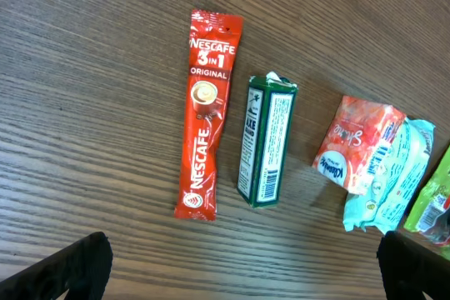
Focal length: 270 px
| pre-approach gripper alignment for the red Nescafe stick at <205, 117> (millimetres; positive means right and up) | -29, +9 |
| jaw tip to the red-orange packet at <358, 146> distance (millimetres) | 153 |
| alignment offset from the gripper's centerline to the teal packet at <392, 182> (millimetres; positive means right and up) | +140, -69 |
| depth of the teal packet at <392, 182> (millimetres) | 257 |
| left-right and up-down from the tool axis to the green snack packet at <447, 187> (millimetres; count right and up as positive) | +245, -111 |
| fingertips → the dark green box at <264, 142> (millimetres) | 106 |
